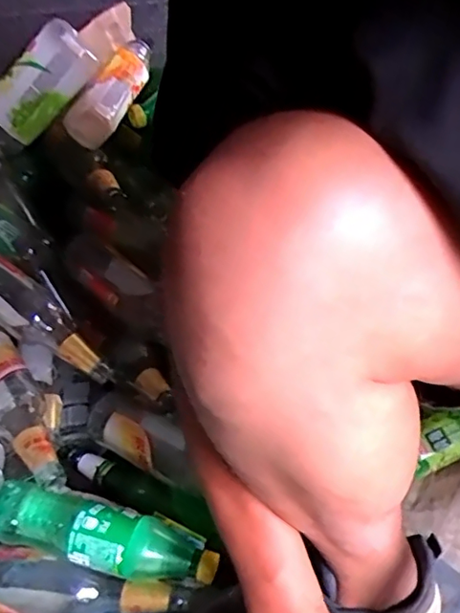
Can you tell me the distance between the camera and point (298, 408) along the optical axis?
24.6 centimetres

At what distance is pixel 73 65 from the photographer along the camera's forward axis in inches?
28.13

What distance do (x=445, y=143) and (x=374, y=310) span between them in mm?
68

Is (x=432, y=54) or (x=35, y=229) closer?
(x=432, y=54)

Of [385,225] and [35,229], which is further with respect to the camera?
[35,229]

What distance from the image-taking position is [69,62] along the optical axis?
710 mm

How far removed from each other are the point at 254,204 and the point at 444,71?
0.265ft

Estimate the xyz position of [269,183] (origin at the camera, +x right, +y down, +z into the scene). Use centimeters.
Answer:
(1.5, -4.6, 21.1)

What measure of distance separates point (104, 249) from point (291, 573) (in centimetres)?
48.8

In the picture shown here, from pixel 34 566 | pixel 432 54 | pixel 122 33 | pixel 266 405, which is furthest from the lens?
pixel 122 33

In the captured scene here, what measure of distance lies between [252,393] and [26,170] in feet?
2.09

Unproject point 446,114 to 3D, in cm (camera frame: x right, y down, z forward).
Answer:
(7.8, -6.9, 20.0)

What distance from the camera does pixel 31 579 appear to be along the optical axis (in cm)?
58.4

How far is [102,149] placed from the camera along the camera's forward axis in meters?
0.75

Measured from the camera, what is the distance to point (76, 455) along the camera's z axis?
2.284 feet

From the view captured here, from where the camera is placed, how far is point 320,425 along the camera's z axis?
0.834 ft

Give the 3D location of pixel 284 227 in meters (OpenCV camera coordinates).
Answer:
(0.020, -0.029, 0.209)

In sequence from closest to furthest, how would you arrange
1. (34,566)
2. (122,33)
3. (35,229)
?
(34,566)
(35,229)
(122,33)

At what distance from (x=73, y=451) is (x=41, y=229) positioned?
11.33 inches

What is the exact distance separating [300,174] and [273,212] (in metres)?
0.02

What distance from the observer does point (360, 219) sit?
21.2 centimetres

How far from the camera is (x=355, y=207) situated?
21.1cm

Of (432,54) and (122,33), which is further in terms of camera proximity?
(122,33)
